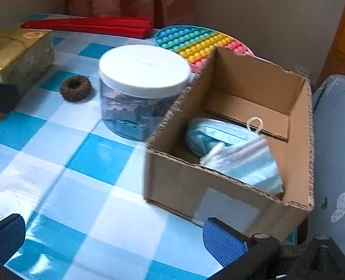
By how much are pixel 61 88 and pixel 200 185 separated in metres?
0.230

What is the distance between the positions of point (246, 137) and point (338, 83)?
2.782ft

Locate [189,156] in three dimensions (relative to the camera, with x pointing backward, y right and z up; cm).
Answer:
(-29.4, 1.8, -1.7)

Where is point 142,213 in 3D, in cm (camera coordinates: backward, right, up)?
(-23.8, -2.6, -6.5)

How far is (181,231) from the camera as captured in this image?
9.11 inches

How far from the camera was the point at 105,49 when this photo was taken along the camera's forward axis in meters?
0.462

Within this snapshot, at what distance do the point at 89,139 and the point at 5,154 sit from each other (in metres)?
0.094

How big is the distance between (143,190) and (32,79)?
23.7cm

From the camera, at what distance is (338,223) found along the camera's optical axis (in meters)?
0.621

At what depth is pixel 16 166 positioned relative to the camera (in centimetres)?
24.6

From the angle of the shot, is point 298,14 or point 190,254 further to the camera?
point 298,14

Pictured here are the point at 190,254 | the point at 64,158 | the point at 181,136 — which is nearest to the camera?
the point at 190,254

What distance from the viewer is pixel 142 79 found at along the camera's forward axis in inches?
10.57

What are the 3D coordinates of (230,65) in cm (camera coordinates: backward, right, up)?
(-37.0, 8.3, 10.2)

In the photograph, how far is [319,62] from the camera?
3.682 feet

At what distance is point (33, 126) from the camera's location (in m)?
0.292

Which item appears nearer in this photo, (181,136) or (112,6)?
(181,136)

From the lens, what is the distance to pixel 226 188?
0.196 meters

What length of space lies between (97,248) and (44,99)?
0.220 metres

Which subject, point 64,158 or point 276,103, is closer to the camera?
point 64,158

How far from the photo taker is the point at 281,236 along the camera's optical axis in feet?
0.666

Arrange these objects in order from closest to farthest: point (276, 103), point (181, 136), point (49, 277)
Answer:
1. point (49, 277)
2. point (181, 136)
3. point (276, 103)

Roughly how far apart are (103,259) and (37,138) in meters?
0.159
